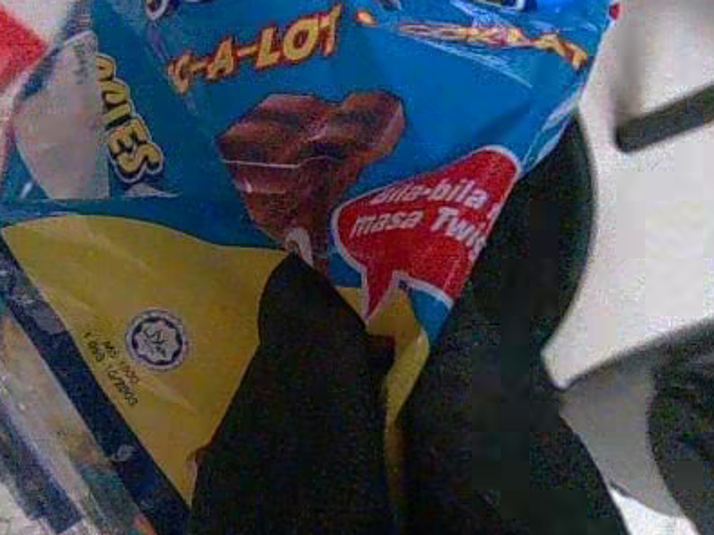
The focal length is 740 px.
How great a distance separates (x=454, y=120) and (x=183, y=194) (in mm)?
41

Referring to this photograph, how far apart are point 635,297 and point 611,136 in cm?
14.9

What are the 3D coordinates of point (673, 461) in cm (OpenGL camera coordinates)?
(14.4, -8.9, -35.3)

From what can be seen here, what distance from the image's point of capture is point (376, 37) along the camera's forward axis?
93 mm

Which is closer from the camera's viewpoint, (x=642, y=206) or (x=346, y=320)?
(x=346, y=320)

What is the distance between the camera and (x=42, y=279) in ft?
0.33

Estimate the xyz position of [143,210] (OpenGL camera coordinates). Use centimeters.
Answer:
(-3.0, 0.8, -10.1)

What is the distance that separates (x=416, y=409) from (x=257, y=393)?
0.55 inches

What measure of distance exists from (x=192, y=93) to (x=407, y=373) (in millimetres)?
59

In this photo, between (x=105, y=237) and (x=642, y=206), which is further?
(x=642, y=206)

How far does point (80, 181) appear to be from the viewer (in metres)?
0.13

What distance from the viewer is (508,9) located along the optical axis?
9.8 cm

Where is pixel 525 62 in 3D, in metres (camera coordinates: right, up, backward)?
(0.020, 0.025, -0.091)

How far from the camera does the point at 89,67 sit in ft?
0.44

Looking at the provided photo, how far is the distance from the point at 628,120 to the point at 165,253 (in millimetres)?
672

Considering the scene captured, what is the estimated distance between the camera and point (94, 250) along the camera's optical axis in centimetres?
10.0

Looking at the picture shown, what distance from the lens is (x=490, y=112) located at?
0.09 meters

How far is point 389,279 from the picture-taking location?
0.244ft

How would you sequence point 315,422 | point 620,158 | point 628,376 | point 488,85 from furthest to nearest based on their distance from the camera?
point 620,158
point 628,376
point 488,85
point 315,422

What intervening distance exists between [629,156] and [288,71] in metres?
0.66

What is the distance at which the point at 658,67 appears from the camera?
0.71 meters

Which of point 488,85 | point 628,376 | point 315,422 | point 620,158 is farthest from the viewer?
point 620,158

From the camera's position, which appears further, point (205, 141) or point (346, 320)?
point (205, 141)
